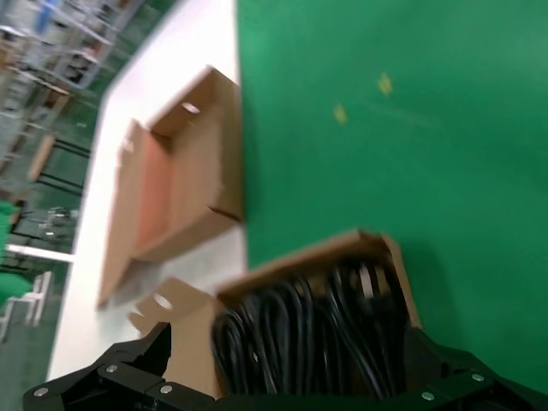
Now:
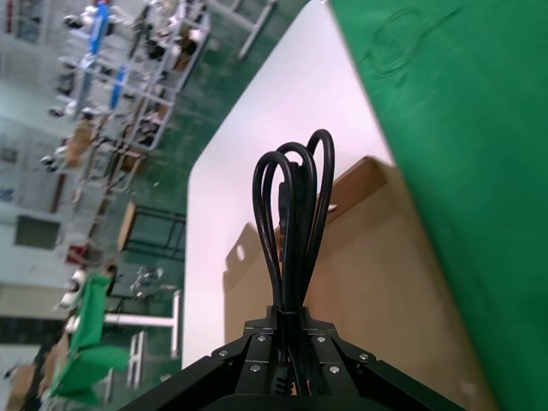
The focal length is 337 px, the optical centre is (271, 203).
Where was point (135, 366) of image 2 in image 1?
[37, 304]
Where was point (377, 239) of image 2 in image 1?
[217, 130]
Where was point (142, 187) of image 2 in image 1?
[66, 128]
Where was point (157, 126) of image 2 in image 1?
[90, 63]
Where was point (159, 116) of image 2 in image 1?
[95, 55]
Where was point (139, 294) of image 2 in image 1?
[49, 233]
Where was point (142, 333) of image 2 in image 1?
[49, 274]
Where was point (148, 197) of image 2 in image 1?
[73, 139]
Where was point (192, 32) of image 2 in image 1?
out of view
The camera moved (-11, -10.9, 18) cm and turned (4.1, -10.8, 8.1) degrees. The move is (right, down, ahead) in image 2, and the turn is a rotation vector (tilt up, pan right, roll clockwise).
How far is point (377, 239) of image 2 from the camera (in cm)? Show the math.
In image 1: (217, 130)
Lens distortion: small
Without the rotation = (217, 130) rotated by (-4.1, 10.8, -8.1) degrees = (273, 159)
Disparity in x = 273 − 377 = -104 px
Pixels from centre = 273 − 271 = 2 px
Depth = (focal length × move right − pixels from centre × move ahead) ÷ disparity = (337 × (-11) − 2 × 18) ÷ (-104) = (-3707 − 36) ÷ (-104) = -3743 ÷ (-104) = 36.0 cm
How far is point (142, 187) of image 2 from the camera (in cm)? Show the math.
In image 1: (66, 128)
Lens distortion: small
Without the rotation = (66, 128) rotated by (-4.1, 10.8, -8.1) degrees = (140, 181)
Disparity in y = 181 − 187 = -6 px, too small to triangulate
Depth ≈ 443.2 cm
